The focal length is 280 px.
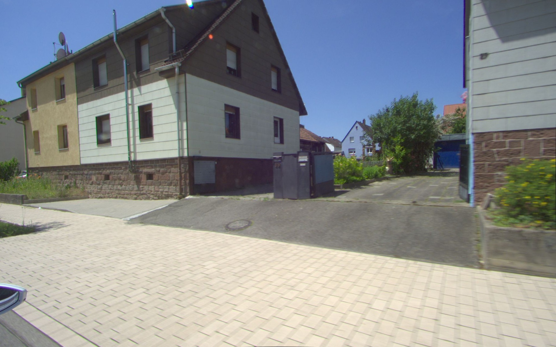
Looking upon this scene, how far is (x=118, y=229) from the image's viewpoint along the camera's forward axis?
7544 millimetres

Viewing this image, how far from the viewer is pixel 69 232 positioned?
24.1 ft

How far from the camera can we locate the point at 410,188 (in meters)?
9.87

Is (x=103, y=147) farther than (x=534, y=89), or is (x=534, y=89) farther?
(x=103, y=147)

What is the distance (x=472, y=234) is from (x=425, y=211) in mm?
1340

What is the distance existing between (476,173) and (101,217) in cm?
1059

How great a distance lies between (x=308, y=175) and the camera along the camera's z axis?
851 centimetres

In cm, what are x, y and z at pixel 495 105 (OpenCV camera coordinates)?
(456, -148, 597)

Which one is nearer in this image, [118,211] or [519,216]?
[519,216]

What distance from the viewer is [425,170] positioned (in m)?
20.4

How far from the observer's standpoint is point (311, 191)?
28.2 ft

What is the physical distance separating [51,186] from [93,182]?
2939 millimetres

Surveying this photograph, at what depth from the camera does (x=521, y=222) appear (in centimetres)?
396

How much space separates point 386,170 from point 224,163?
757cm

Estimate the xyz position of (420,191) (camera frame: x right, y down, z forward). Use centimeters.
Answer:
(460, 39, 918)

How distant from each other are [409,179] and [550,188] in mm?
10462

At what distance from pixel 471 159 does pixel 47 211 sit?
14264mm

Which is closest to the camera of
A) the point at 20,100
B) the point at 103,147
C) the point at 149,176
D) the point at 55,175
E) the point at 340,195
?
the point at 340,195

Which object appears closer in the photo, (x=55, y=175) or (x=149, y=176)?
(x=149, y=176)

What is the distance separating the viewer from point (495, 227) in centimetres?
396

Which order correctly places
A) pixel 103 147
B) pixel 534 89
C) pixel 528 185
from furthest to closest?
pixel 103 147, pixel 534 89, pixel 528 185

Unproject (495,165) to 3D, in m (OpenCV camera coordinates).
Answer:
(4.59, -0.27, 6.01)

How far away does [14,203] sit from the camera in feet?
47.0
